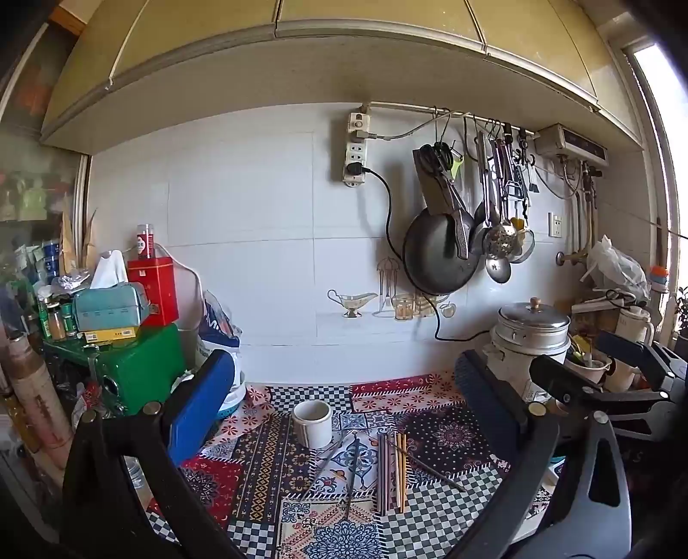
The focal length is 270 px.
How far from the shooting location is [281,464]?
462 millimetres

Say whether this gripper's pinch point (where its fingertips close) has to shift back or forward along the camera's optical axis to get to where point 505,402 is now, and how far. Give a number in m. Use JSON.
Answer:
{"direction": "back", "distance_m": 0.059}

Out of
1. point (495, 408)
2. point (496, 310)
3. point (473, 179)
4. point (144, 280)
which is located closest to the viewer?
point (495, 408)

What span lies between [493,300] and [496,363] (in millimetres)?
217

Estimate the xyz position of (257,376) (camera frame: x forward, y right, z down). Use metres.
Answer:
(0.736, -0.266, 0.304)

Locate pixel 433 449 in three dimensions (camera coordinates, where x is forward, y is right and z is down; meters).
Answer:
(0.494, 0.207, 0.403)

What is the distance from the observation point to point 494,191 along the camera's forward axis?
0.607m

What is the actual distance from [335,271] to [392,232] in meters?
0.184

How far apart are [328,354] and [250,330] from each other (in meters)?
0.236

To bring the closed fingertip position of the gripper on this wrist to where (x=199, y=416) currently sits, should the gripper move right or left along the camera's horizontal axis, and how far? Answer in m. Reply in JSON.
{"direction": "left", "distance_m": 0.055}

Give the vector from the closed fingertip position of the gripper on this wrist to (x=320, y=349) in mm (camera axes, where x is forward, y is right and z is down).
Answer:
(603, -68, 172)

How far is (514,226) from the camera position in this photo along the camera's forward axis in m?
0.630

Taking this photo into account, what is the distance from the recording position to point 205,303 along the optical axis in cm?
62.7

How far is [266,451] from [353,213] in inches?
25.01

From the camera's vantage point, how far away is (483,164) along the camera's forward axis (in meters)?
0.583

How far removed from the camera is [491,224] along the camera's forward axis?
613mm

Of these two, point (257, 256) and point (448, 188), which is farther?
point (257, 256)

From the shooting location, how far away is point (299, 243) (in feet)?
2.245

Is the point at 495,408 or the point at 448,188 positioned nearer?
the point at 495,408

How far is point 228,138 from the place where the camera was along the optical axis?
0.624 metres

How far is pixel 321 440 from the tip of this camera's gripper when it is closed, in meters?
0.520

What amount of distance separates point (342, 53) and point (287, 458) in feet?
2.835

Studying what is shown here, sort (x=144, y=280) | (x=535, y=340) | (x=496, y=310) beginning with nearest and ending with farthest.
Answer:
(x=535, y=340) < (x=144, y=280) < (x=496, y=310)

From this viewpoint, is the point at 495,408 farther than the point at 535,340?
No

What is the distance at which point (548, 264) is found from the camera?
740 mm

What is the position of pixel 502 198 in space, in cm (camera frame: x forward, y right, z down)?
(59.6, 42.5, -21.2)

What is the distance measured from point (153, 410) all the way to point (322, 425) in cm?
52.7
